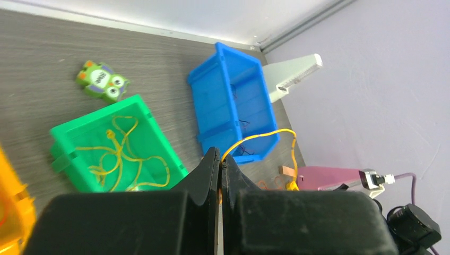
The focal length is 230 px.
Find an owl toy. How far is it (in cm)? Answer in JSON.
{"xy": [103, 83], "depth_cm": 35.7}
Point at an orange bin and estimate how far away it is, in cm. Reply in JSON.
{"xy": [17, 212], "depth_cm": 20.5}
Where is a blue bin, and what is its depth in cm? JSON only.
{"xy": [227, 82], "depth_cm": 43.9}
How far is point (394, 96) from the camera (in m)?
0.69
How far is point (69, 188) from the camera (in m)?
0.30
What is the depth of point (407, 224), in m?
0.44
